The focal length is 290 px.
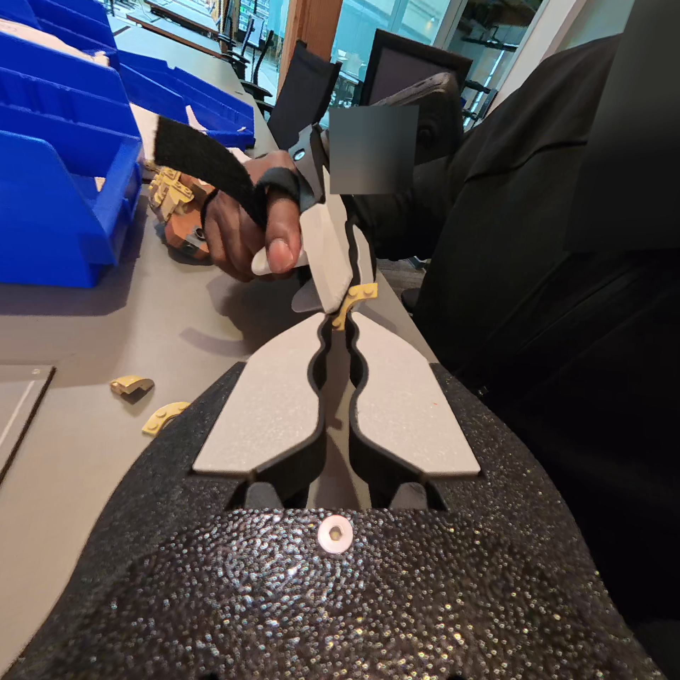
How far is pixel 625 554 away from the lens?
0.658 feet

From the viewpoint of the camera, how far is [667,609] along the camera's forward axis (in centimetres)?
20.0

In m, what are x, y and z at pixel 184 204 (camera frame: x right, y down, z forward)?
(-0.143, -0.124, 0.261)

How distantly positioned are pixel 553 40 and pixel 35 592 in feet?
12.24

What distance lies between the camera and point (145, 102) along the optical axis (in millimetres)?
558

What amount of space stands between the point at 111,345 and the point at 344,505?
0.18 m

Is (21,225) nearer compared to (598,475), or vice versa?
(21,225)

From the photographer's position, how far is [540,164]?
241 millimetres

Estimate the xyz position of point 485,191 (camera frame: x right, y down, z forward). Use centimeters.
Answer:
(14.5, -14.8, 28.4)

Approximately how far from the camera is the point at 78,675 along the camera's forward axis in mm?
36

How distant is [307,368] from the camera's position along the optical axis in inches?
3.62

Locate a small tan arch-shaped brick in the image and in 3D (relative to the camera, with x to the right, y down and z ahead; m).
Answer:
(356, 300), at (0.008, -0.020, 0.141)

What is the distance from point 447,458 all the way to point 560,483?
0.23m

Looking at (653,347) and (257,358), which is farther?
(653,347)

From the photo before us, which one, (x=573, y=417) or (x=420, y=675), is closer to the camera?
(x=420, y=675)

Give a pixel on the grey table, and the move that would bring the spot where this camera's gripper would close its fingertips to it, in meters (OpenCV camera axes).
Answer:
[92, 331], offset (-0.166, 0.005, 0.050)

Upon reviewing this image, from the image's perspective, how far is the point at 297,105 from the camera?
84.7cm

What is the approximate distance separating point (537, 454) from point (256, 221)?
280 millimetres

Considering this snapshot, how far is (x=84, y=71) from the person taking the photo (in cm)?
25.7
